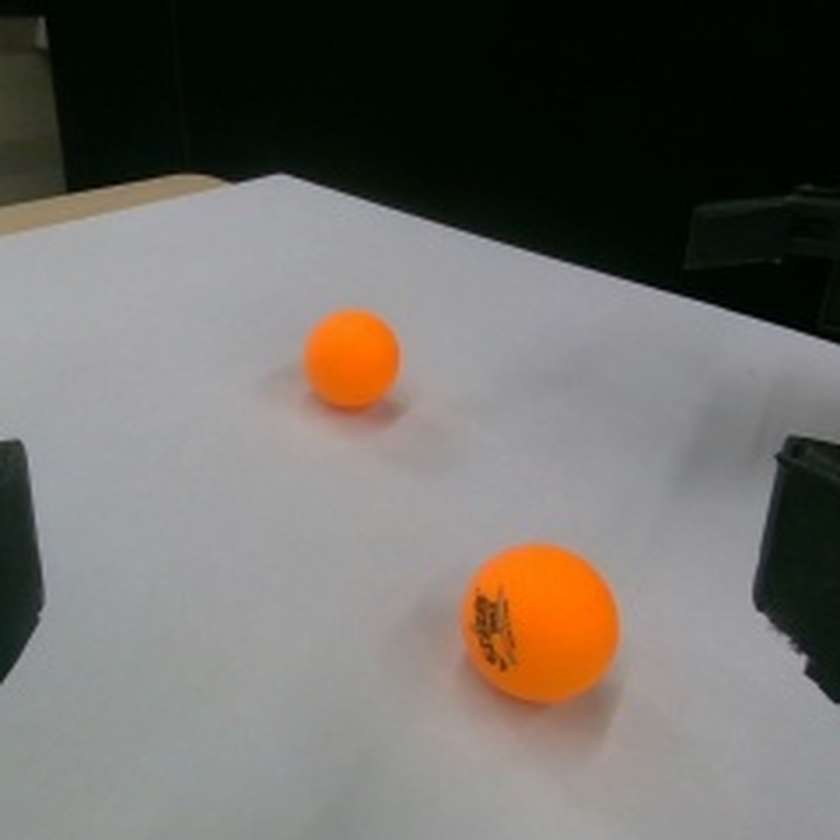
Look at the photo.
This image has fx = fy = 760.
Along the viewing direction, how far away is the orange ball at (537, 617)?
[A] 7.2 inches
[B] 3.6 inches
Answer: [A]
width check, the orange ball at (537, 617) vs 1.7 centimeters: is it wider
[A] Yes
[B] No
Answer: [A]
